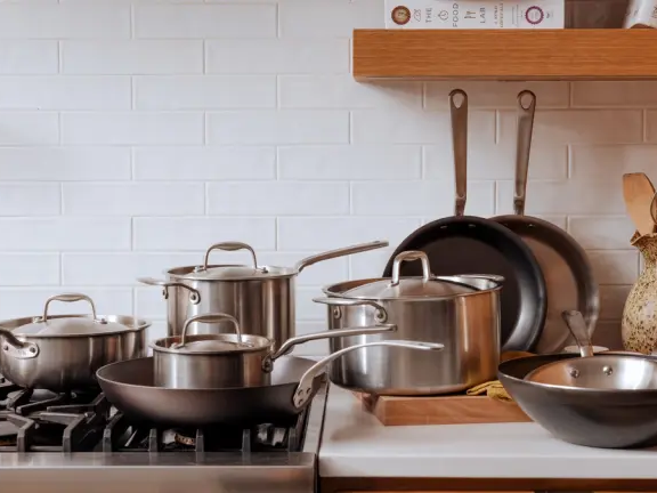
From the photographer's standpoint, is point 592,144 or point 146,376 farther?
point 592,144

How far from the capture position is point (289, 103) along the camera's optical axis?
220cm

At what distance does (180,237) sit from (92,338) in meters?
0.50

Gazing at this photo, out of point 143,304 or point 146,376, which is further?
point 143,304

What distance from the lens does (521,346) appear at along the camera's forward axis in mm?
2128

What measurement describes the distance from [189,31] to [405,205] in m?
0.61

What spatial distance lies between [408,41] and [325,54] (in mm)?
312

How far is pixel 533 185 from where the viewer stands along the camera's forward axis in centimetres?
221

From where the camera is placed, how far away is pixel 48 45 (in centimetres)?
220

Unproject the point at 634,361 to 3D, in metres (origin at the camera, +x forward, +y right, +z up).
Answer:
(1.70, 0.52, -0.19)

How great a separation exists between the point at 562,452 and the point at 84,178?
1223mm

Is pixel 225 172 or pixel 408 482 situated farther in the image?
pixel 225 172

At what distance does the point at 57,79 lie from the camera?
221 centimetres

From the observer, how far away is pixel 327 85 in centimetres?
220

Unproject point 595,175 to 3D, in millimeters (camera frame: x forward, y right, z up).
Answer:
(2202, 586, 156)

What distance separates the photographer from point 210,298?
1.89 metres

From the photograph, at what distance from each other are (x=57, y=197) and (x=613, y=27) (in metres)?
1.27

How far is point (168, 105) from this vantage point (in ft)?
7.24

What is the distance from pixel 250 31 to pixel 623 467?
1.22 m

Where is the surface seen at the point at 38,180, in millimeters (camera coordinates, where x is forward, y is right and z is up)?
(2229, -643, 145)

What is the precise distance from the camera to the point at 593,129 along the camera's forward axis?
2197 mm
